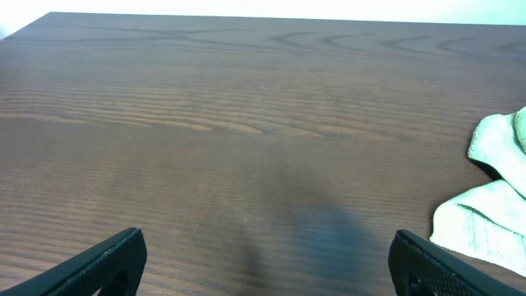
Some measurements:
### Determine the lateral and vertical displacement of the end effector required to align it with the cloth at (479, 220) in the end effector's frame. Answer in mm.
You'd move 194 mm to the right and 91 mm down.

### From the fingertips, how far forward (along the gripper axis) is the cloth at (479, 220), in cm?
11.5 cm or so.

